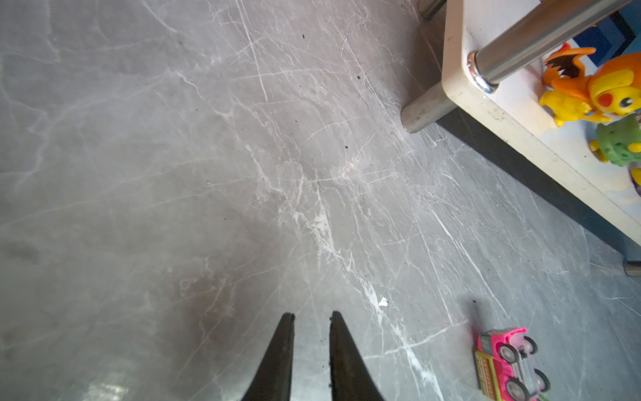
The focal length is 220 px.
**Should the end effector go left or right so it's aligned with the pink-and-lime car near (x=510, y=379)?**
right

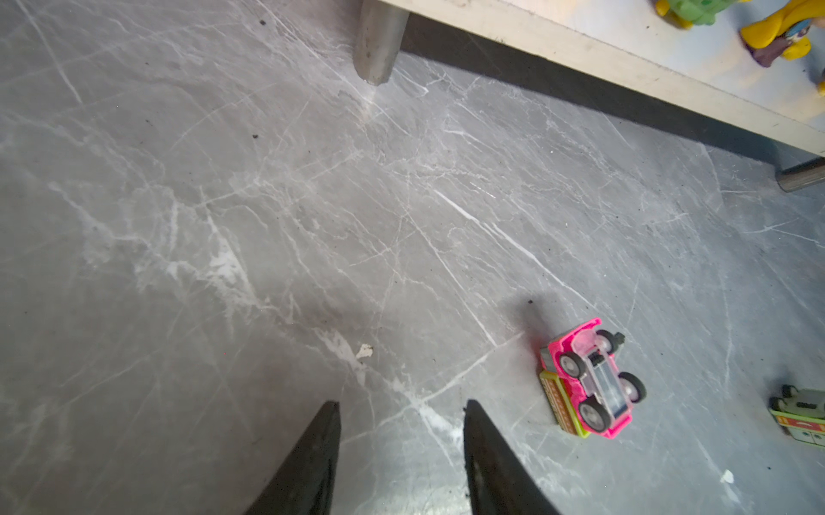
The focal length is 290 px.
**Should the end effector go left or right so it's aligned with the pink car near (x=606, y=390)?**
right

